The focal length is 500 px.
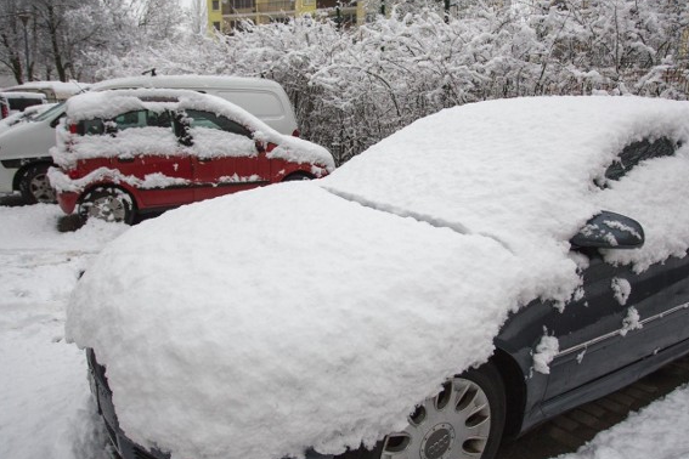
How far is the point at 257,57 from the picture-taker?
428 inches

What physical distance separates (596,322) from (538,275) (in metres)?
0.50

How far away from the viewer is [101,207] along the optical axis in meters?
6.19

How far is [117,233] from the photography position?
20.2 ft

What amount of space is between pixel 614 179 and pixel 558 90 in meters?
4.66

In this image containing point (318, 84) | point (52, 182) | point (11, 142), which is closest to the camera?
point (52, 182)

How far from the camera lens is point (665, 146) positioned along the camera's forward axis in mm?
2702

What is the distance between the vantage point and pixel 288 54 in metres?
10.1

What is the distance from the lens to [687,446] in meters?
2.30

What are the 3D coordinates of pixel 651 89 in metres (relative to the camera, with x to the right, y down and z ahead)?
(3.60, -1.64, 5.62)

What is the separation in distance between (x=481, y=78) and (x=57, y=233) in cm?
584

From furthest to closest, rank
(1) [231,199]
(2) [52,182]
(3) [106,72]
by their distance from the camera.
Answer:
(3) [106,72] > (2) [52,182] > (1) [231,199]

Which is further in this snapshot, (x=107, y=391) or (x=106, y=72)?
(x=106, y=72)

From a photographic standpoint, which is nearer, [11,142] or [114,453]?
[114,453]

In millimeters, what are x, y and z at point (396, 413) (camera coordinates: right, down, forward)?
(184, 635, 1709)

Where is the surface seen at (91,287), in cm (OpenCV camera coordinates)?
(-113, 26, 233)

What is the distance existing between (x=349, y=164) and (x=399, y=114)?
203 inches

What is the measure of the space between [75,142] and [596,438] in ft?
19.4

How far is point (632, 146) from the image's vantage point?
258 centimetres

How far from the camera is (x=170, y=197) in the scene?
638 cm

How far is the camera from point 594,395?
7.73ft

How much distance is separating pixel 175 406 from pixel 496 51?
6623 mm

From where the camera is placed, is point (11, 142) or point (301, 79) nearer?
point (11, 142)
